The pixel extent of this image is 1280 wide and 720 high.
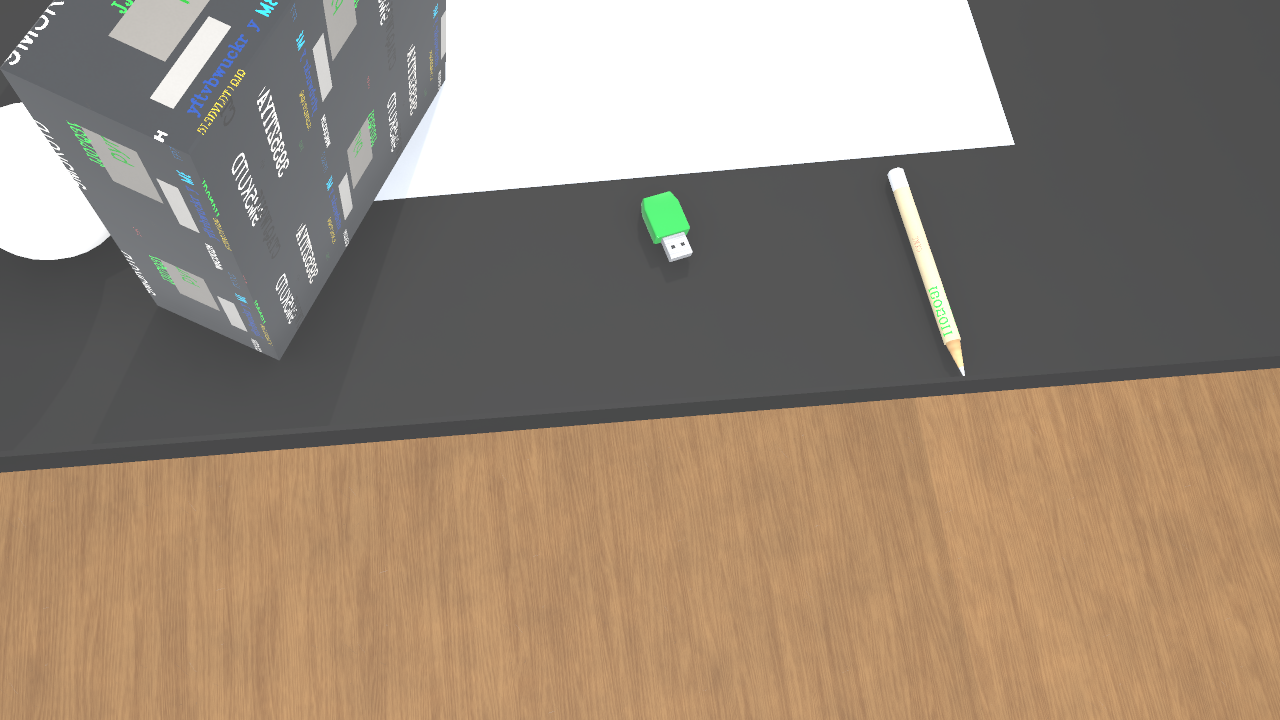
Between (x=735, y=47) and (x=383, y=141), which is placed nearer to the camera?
(x=383, y=141)

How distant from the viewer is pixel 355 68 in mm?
410

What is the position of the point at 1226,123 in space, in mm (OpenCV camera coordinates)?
(345, -139, 626)

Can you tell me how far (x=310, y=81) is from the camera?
373 millimetres

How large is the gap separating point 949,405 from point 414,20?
44.50 inches

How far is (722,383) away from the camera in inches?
20.33

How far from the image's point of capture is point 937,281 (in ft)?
1.792

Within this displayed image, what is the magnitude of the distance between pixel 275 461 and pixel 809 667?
0.686 m

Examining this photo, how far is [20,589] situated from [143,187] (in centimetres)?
101.5

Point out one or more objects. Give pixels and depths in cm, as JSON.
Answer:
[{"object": "pen", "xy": [926, 265], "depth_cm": 54.9}]

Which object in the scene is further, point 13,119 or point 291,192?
point 13,119

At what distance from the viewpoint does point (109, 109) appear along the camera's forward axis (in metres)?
0.309

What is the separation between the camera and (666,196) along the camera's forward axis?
53.6 centimetres

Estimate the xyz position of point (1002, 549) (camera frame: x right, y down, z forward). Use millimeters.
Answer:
(471, 246, 1384)

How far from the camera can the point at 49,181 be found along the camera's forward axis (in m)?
0.428

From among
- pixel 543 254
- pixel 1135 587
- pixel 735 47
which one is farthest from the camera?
pixel 1135 587

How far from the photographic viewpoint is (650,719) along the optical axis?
1238 millimetres

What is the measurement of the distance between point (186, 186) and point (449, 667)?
0.977m
